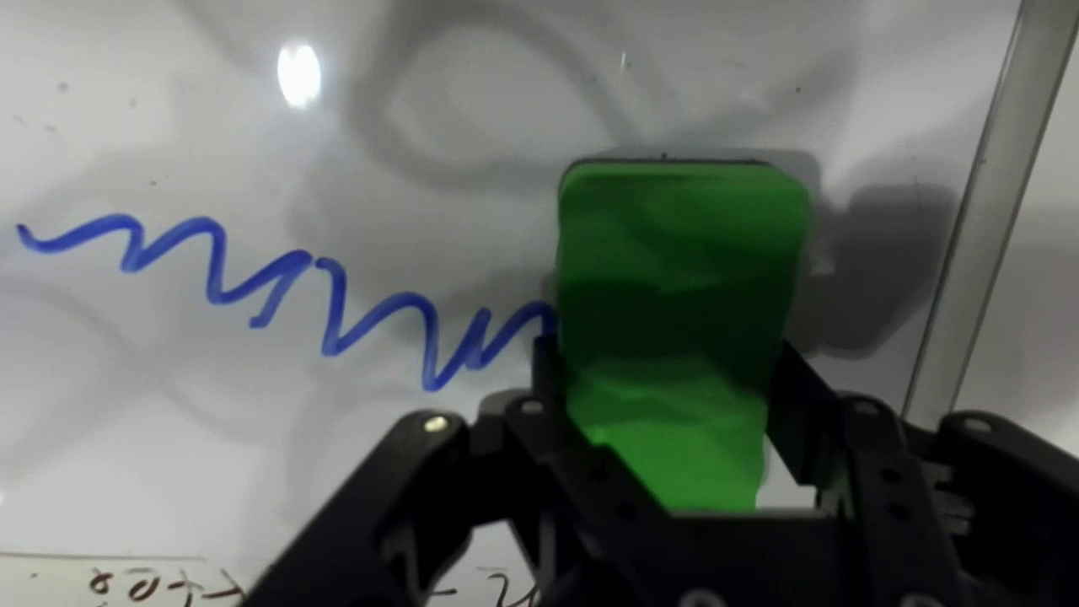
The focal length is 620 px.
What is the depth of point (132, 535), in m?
0.218
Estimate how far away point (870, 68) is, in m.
0.142
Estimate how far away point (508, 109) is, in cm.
15.1
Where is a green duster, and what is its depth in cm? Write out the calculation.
Location: (679, 313)
Endpoints: (559, 329), (782, 338)
Size in pixels = sqrt((782 - 559)**2 + (338 - 329)**2) = 223 px
Actual size ~ 5.3 cm
Distance = focal length * actual size / size in pixels = 620 * 5.3 / 223 = 14.7 cm
